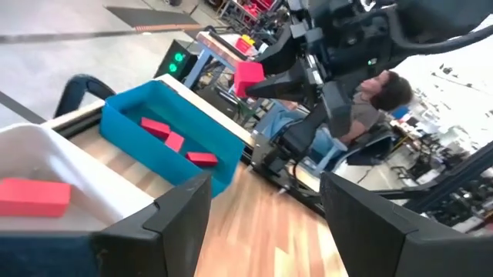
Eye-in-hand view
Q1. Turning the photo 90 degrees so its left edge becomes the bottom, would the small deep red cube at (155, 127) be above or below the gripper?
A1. below

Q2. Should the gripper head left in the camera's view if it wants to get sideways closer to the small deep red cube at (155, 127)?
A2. yes

